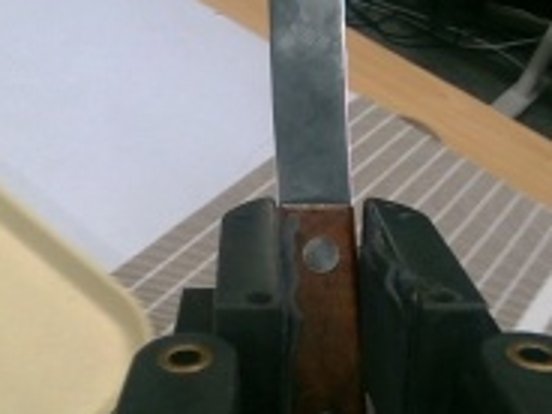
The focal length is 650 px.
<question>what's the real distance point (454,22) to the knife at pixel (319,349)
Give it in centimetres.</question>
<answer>Approx. 195.2 cm.</answer>
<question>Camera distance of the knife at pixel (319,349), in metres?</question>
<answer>Approx. 0.086 m.</answer>
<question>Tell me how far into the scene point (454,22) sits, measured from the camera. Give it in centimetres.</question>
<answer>Approx. 188.9 cm.</answer>
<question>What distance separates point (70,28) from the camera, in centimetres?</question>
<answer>Approx. 40.2 cm.</answer>
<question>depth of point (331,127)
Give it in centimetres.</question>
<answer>Approx. 10.1 cm.</answer>
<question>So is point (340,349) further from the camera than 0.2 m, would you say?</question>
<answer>No.</answer>
